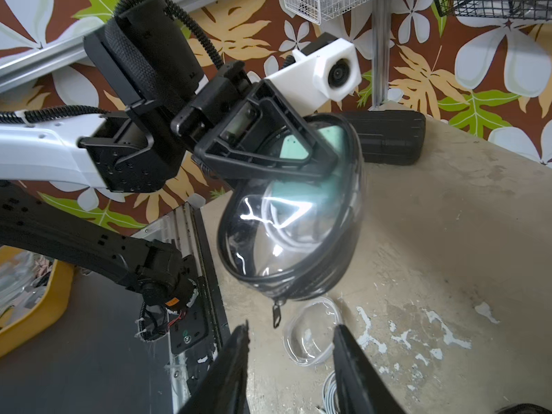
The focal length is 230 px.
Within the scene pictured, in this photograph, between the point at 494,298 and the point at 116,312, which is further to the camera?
the point at 116,312

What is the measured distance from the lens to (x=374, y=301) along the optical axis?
0.393 meters

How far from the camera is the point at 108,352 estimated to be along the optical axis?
49.3cm

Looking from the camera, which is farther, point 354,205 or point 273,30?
point 273,30

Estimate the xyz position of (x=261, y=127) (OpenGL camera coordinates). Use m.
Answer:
(-0.009, 0.049, -0.152)

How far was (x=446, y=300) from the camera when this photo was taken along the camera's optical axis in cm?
35.8

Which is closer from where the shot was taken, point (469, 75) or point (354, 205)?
point (354, 205)

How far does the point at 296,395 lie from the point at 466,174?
53.3cm

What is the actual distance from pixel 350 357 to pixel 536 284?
1.512 ft

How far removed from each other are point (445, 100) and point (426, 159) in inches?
7.37

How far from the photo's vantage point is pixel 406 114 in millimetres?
573

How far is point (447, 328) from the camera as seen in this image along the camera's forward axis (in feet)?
1.106

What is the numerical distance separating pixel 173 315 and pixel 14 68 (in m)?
0.499

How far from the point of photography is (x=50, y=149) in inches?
8.77

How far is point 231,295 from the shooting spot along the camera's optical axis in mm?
490

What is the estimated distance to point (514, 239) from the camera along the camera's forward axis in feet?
1.249

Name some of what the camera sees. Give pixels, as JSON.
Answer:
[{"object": "mint green plug", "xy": [294, 149]}, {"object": "white cable", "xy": [283, 235]}]

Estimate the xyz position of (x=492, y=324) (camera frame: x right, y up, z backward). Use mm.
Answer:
(317, -160, -323)
